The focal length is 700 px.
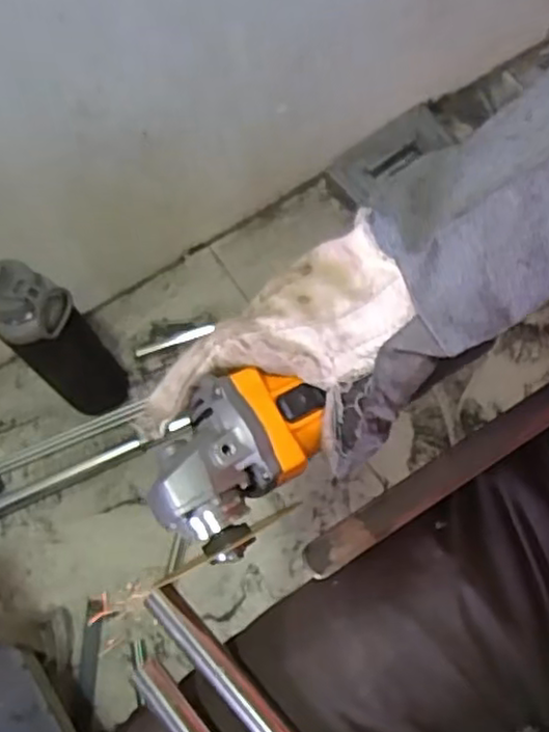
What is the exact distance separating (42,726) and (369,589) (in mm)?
596

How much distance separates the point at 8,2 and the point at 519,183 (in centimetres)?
66.9

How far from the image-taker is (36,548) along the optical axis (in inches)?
39.62

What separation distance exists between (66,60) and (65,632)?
2.251ft

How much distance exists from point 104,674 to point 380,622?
2.310 ft

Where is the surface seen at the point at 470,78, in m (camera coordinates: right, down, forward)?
(0.344, -0.458, 1.318)

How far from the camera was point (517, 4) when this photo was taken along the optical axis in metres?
1.286

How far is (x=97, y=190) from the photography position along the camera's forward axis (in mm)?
1062

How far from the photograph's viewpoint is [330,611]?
360 millimetres

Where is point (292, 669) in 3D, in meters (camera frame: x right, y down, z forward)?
(0.009, 0.164, 0.349)

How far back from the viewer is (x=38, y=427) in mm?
1105

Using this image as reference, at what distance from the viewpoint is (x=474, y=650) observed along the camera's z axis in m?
0.338

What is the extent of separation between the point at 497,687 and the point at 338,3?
37.92 inches

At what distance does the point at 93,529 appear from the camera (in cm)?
101.3

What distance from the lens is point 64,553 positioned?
98.5cm

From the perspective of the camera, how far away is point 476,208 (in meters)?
0.361

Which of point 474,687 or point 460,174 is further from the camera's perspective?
point 460,174

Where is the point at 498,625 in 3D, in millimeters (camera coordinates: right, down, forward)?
(120, 140, 344)

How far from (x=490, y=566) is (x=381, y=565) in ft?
0.198
